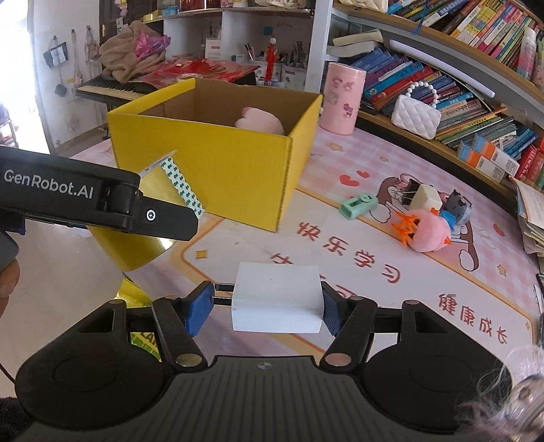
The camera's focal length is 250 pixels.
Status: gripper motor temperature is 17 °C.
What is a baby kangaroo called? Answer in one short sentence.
A baby kangaroo is called a joey.
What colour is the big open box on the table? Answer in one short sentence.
The big open box is yellow.
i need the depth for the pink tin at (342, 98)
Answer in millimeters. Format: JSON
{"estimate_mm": 487}
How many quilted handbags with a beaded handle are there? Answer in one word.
One
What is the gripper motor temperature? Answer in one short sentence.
The gripper motor temperature is 17 °C.
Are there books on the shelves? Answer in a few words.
Yes, there are many.
